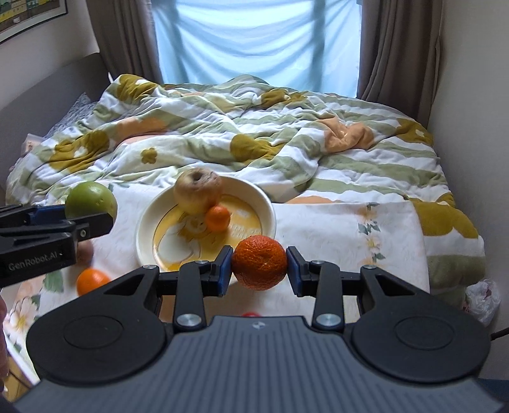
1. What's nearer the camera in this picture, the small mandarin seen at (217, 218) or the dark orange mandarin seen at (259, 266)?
The dark orange mandarin
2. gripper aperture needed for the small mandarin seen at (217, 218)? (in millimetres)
35 millimetres
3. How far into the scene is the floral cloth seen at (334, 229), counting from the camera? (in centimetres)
33.2 centimetres
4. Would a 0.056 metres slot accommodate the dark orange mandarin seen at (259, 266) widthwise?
Yep
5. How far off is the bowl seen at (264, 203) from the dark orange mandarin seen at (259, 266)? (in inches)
8.5 inches
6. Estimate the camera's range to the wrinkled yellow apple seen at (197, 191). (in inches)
12.3 inches
